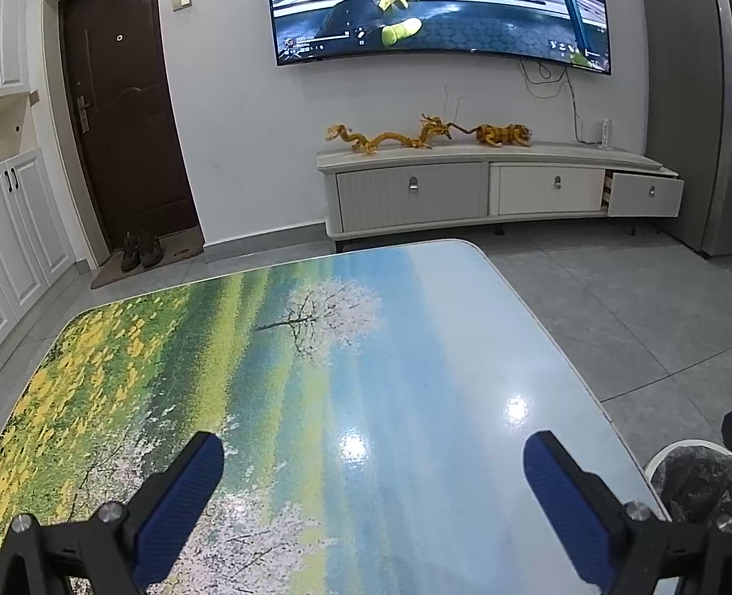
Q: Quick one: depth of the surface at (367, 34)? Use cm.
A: About 115.2 cm from the camera.
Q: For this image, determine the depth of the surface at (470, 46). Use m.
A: Roughly 1.204 m from the viewpoint.
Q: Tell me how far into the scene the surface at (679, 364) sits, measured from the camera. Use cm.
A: The camera is 77.3 cm from the surface at (679, 364).
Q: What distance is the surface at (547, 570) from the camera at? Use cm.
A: Roughly 13.0 cm.
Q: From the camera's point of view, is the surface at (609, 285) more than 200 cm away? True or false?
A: false
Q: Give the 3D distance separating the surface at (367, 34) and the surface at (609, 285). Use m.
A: Just about 1.316 m.
